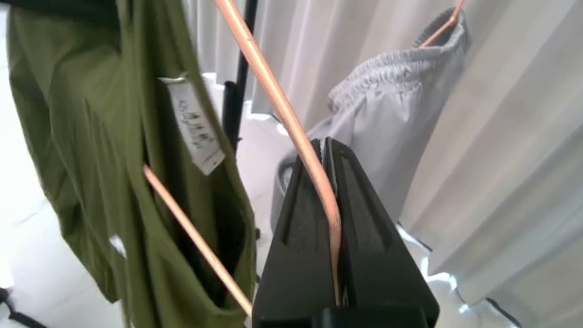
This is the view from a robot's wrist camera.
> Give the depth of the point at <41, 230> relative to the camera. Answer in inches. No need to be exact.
It's 45 inches away.
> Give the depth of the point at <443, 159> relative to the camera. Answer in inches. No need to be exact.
It's 46 inches away.
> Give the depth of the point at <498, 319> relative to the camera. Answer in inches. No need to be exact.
It's 50 inches away.
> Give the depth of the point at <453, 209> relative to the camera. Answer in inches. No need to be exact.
It's 48 inches away.
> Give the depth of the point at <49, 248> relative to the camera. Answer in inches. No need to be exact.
It's 44 inches away.
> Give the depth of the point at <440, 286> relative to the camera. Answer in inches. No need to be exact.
It's 52 inches away.
